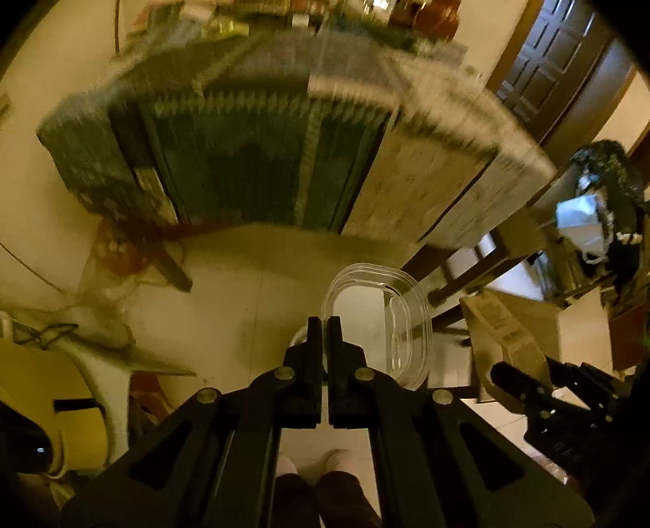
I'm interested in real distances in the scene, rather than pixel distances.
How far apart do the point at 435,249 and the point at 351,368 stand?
44.2cm

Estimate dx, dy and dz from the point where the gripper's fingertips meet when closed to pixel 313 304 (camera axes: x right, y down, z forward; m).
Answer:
(-0.042, 0.103, 0.688)

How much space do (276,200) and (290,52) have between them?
19.8 centimetres

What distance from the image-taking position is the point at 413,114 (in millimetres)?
194

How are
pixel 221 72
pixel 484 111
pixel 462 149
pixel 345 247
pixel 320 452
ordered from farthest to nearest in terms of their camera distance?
pixel 345 247, pixel 320 452, pixel 484 111, pixel 462 149, pixel 221 72

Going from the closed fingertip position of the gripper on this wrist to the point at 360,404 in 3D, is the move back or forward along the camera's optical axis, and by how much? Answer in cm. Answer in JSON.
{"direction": "back", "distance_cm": 5.9}

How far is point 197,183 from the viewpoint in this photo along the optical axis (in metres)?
0.274

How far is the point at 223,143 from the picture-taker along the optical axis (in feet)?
0.735

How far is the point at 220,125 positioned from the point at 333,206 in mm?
175

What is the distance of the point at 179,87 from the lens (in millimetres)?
165

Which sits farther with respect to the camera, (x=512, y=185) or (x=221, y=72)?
(x=512, y=185)

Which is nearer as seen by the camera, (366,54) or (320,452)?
(366,54)

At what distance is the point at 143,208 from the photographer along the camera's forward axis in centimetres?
30.8

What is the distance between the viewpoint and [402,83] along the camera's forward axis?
21.9 cm

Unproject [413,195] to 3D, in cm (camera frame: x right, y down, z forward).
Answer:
(11.0, -8.3, 29.3)

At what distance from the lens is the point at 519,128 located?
26.8 cm

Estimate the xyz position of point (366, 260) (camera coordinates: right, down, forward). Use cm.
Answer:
(15.1, -0.7, 92.8)

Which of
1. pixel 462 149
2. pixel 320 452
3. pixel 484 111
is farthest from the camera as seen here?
pixel 320 452

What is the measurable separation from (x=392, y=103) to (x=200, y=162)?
21.2 centimetres

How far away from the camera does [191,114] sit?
0.186 metres

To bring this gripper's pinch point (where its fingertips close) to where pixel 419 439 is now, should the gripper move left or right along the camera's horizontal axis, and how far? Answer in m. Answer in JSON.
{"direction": "right", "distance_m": 0.025}

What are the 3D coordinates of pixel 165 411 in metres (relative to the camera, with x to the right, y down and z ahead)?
(-0.454, 0.424, 0.506)

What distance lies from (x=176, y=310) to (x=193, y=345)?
0.445 ft

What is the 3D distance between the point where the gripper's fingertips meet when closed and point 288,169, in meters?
0.194

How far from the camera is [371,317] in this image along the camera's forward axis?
0.495 ft

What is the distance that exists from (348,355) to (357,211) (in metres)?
0.256

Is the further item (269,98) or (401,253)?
(401,253)
